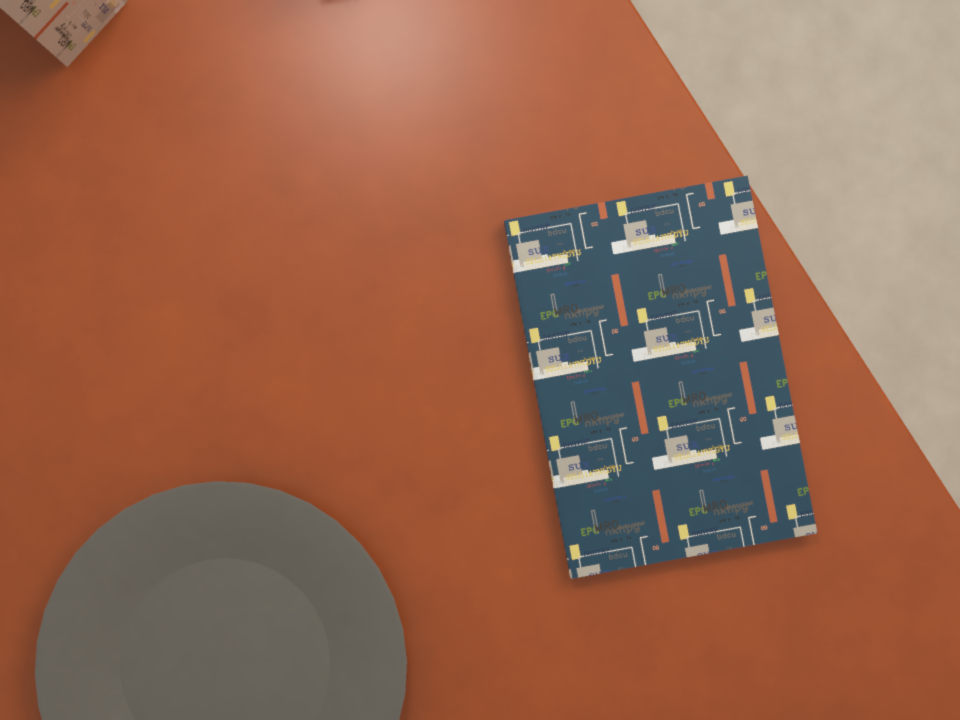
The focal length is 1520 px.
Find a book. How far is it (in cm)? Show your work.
Position in the image: (659, 377)
Edges: (627, 198), (693, 555)
Span in pixels = sqrt((693 - 627)**2 + (555 - 198)**2) = 363 px
True span ~ 23.9 cm
Depth = focal length * true span / span in pixels = 1520 * 23.9 / 363 = 100.1 cm
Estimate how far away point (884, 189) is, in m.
1.78
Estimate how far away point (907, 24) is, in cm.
178.7
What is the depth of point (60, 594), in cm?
98.8
